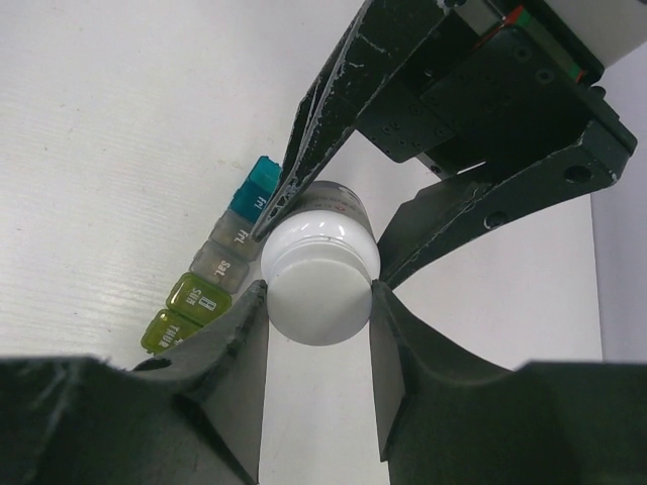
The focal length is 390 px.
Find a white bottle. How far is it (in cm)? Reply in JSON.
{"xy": [319, 260], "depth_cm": 13.3}
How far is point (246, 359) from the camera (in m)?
0.092
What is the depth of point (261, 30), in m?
0.374
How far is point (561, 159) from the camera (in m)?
0.126
